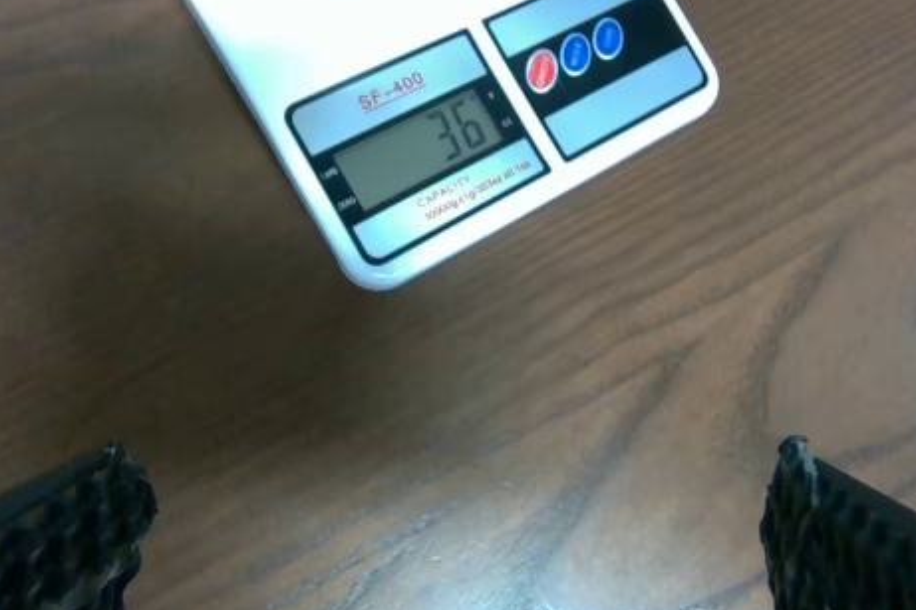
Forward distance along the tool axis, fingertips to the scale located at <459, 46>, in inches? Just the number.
5.9

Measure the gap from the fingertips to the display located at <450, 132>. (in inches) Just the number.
5.2

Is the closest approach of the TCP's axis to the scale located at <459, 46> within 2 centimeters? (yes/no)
no

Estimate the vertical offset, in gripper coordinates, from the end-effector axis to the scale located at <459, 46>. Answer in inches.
1.7 up

